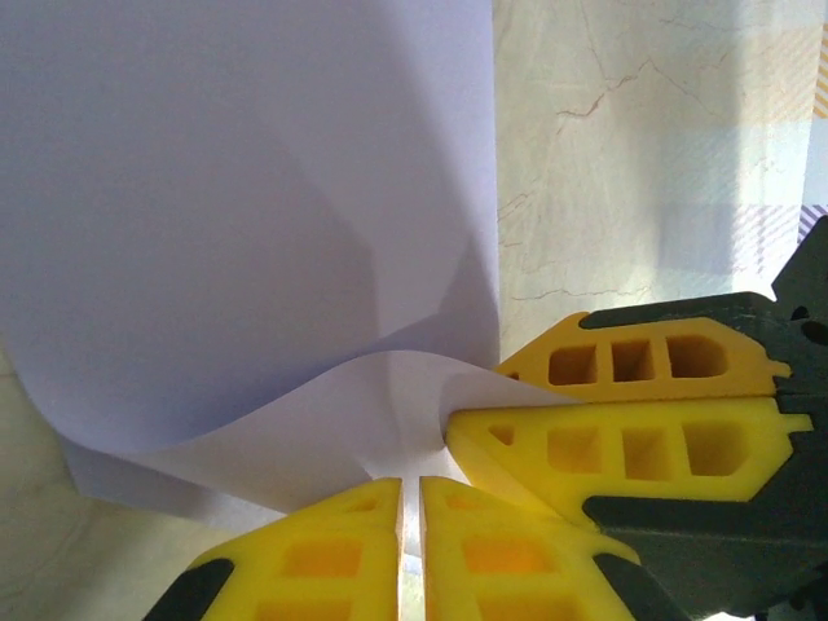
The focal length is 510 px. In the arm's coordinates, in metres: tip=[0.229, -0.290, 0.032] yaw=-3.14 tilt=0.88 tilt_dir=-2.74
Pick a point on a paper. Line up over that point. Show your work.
Paper: pixel (260, 220)
Spot straight below the gripper: (358, 480)
Gap right in the image: about -0.021 m
Gap up in the image: about 0.051 m
Image right, in the arm's axes = (cos(yaw), sin(yaw)) = (cos(-3.14), sin(-3.14)) = (-1.000, -0.002)
Image up, in the arm's axes = (-sin(yaw), cos(yaw)) = (0.002, -1.000)
Move = gap right * image right + gap up * image up = -0.021 * (-1.000, -0.002) + 0.051 * (0.002, -1.000) = (0.021, -0.051) m
Goal = tip + move = (0.229, -0.290) + (0.021, -0.051) = (0.250, -0.341) m
Length of the move = sqrt(0.021^2 + (-0.051)^2) = 0.055 m
Lined up before moving (within 0.02 m)? 0.055 >= 0.02, so no
